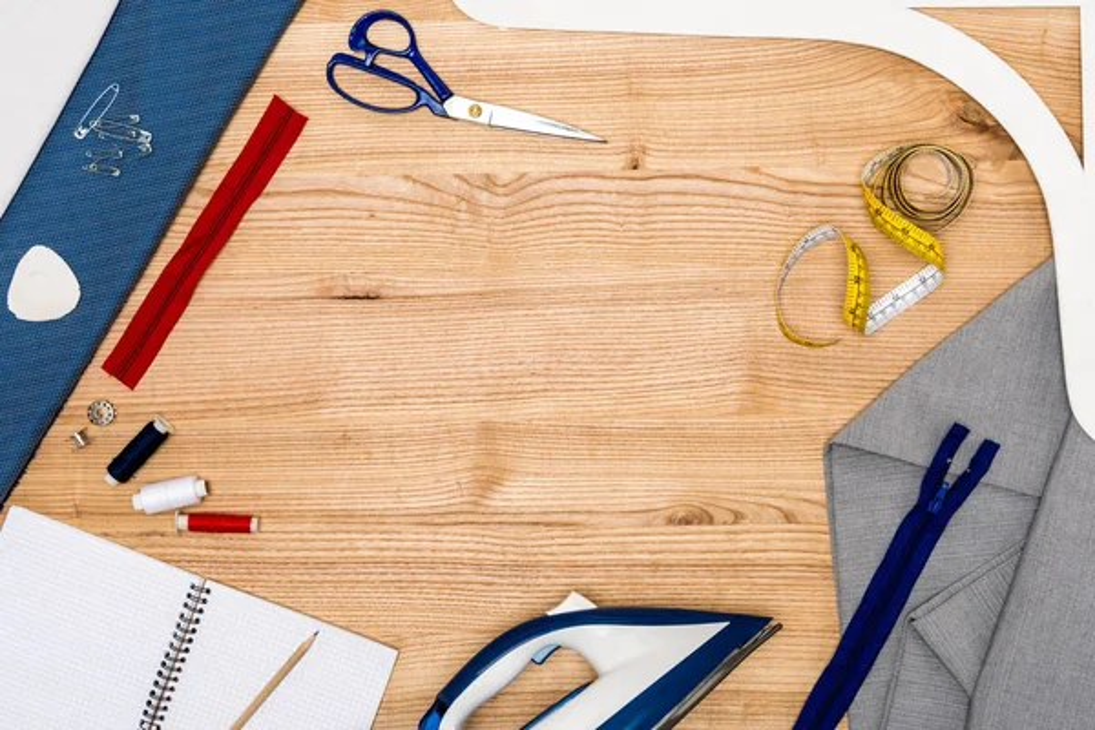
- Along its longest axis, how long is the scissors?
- 208 mm.
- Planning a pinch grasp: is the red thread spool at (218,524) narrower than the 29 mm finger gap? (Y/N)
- Y.
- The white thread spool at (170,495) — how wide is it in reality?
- 21 mm.
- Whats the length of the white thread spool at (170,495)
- 55 mm.
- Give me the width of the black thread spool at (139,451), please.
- 18 mm.
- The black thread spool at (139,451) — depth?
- 1011 mm.
